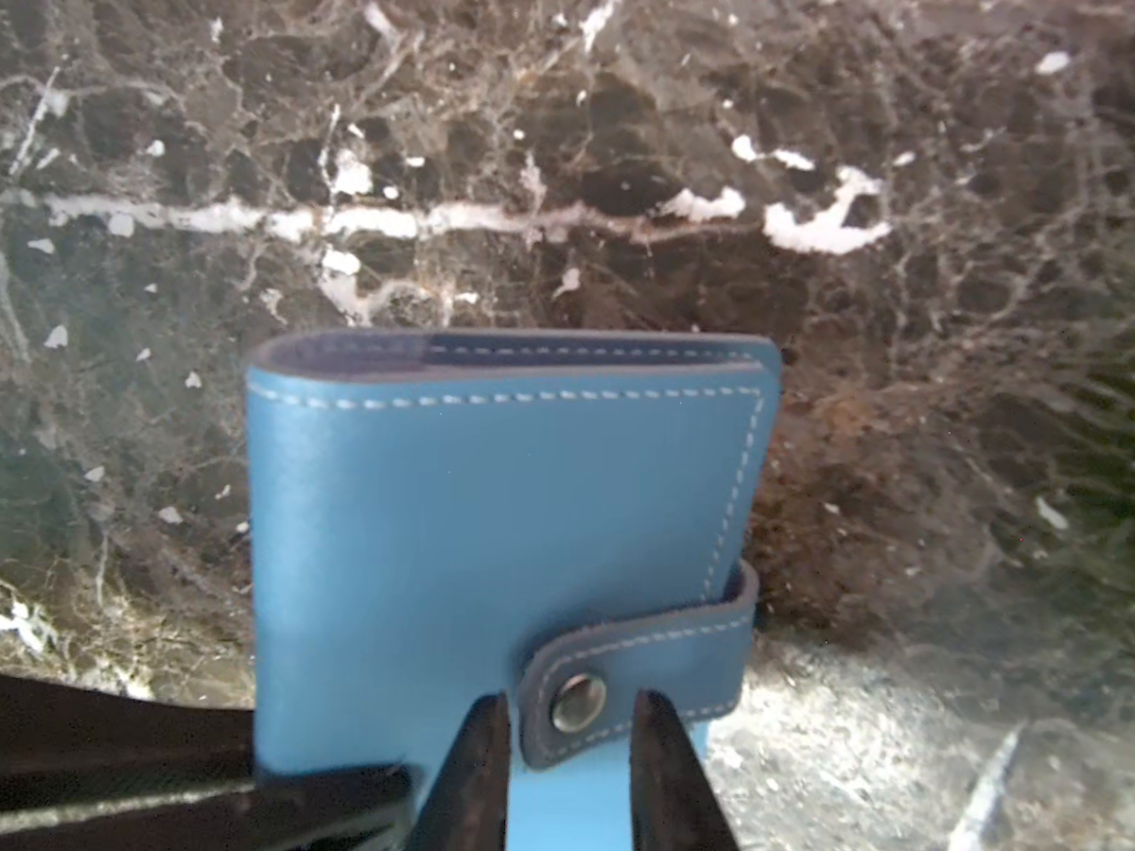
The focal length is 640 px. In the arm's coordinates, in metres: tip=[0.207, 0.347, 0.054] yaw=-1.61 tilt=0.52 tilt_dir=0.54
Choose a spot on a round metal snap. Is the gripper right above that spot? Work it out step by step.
Round metal snap: at (577, 702)
Spot straight below the gripper: (568, 711)
Gap right in the picture ≈ 0.001 m
Gap up in the picture ≈ 0.001 m
Picture right, in the arm's axes = (cos(yaw), sin(yaw)) = (cos(-1.61), sin(-1.61)) = (-0.039, -0.999)
Picture up, in the arm's axes = (-sin(yaw), cos(yaw)) = (0.999, -0.039)
Move = gap right · picture right + gap up · picture up = 0.001 · (-0.039, -0.999) + 0.001 · (0.999, -0.039) = (0.001, -0.001) m
Goal = tip + move = (0.207, 0.347) + (0.001, -0.001) = (0.208, 0.346) m
Length of the move = √(0.001² + (-0.001)²) = 0.001 m
Lined up (within 0.02 m)? 0.001 < 0.02, so yes
